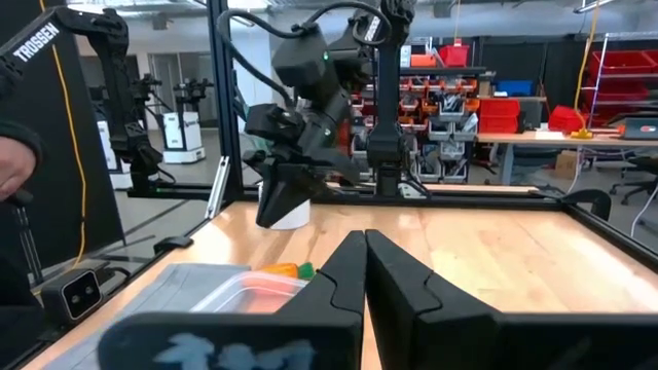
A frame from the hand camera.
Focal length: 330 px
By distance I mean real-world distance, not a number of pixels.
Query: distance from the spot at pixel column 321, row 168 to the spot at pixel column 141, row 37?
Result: 515.3 centimetres
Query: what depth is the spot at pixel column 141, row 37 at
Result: 441.5 centimetres
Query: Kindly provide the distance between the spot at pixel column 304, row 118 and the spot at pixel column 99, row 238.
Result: 244.8 centimetres
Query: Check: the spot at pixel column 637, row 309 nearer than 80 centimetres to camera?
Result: Yep
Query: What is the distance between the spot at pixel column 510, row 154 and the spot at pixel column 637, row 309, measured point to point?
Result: 219.2 centimetres
